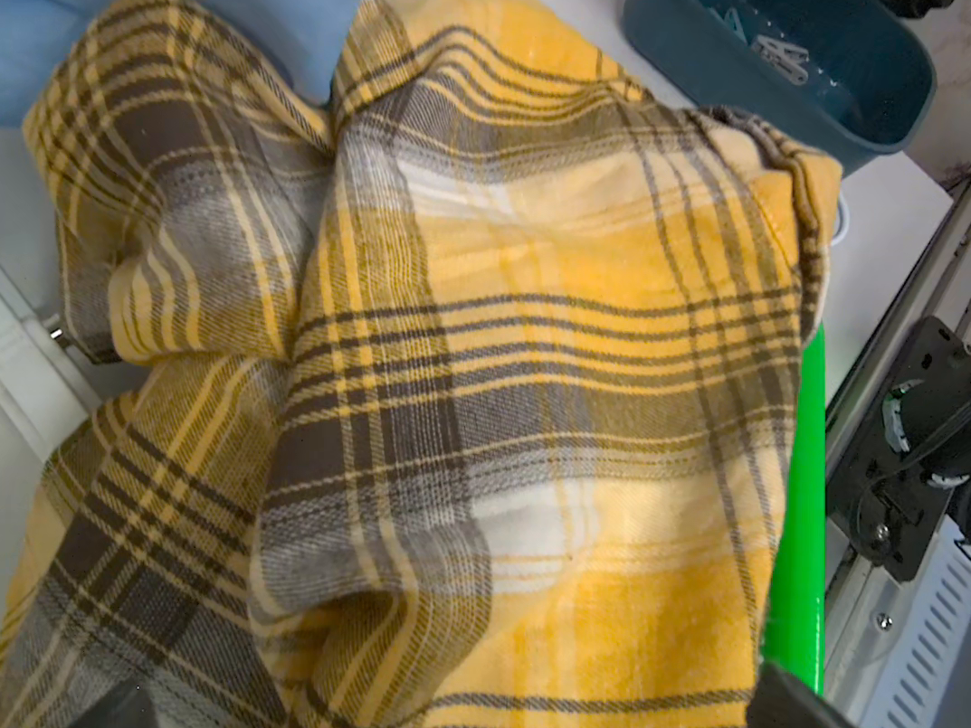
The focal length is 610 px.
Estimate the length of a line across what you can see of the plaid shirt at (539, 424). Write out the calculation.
True span ≈ 21.4 cm
Endpoints: (131, 395), (790, 442)
Span in the image = sqrt((790 - 131)^2 + (442 - 395)^2) = 661 px
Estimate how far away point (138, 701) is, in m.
0.091
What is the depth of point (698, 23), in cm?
44.8
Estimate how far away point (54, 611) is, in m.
0.178
